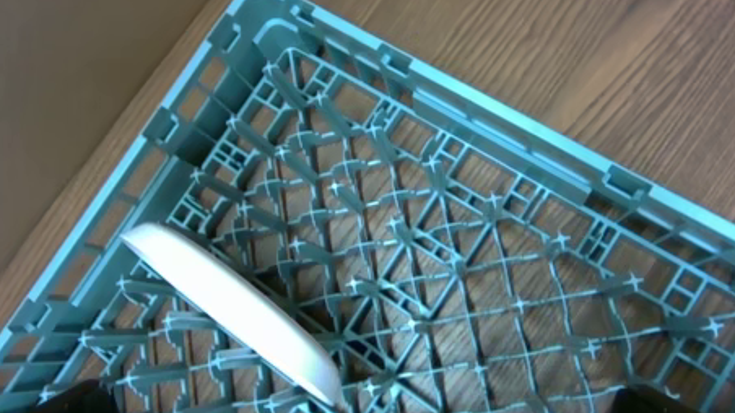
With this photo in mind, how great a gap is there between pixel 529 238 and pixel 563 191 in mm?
49

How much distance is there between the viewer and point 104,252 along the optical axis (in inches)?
18.36

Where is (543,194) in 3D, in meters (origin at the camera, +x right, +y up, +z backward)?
(0.147, 0.010, -0.442)

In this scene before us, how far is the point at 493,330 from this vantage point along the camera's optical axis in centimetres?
43.6

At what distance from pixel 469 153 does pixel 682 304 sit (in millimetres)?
207

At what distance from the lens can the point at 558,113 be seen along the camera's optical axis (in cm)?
47.0

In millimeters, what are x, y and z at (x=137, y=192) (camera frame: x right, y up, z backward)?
(-214, 13, -489)

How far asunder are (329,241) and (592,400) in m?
0.252

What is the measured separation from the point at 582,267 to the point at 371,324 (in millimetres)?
182

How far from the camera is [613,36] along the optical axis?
47.4 centimetres

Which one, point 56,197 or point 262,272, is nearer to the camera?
point 262,272

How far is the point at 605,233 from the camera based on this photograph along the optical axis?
0.427 m

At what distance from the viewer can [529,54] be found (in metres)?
0.487

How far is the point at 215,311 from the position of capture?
0.328 m

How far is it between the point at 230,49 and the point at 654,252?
1.281 ft

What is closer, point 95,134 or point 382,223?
point 382,223

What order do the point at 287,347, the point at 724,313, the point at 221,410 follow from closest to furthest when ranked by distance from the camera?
1. the point at 287,347
2. the point at 724,313
3. the point at 221,410

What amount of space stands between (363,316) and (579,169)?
0.214m

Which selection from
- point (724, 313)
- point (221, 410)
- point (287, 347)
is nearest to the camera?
point (287, 347)

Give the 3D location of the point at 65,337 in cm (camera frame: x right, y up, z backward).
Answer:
(-27.7, -12.0, -47.7)

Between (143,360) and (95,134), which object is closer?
(143,360)

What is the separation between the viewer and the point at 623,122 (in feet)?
1.496

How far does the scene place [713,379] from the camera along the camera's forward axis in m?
0.386
